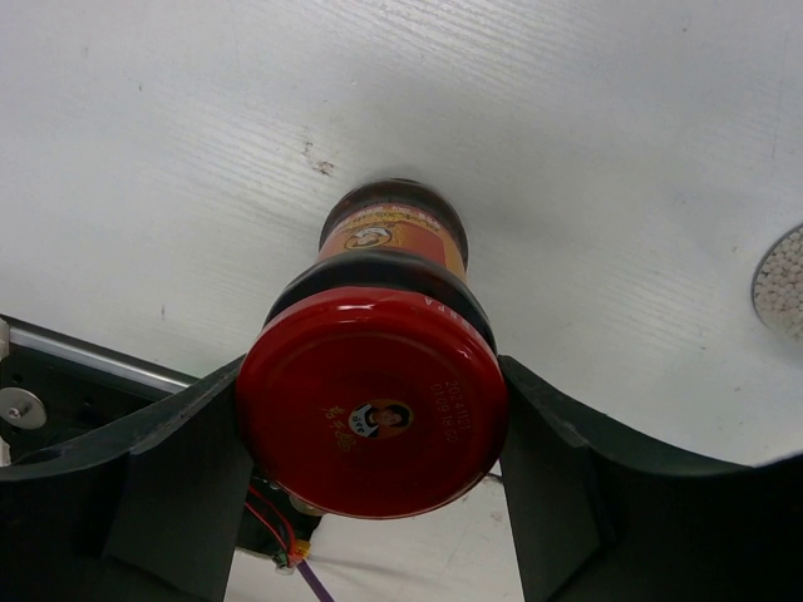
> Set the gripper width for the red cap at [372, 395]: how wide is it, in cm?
6.3 cm.
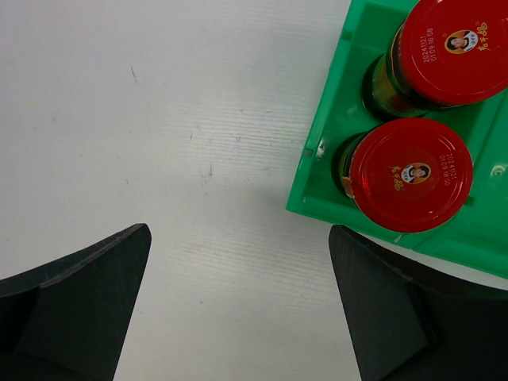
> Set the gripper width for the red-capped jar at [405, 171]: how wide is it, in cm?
6.5 cm.
